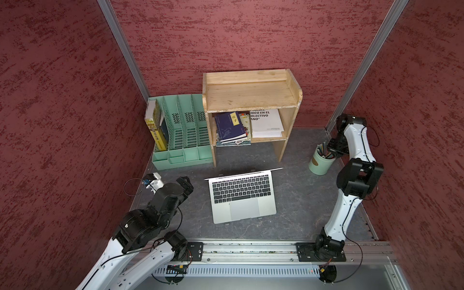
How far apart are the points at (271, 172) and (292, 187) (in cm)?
19.3
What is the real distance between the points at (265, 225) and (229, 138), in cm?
44.7
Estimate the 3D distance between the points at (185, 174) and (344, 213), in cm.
78.2
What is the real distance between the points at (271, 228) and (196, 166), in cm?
52.7
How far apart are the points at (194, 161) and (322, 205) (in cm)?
72.4
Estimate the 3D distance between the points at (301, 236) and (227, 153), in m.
0.59
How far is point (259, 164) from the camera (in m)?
1.04
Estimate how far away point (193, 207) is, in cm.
88.1
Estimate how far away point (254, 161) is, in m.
1.06
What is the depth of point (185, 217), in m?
0.84
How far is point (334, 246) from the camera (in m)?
0.66
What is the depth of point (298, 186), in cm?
96.0
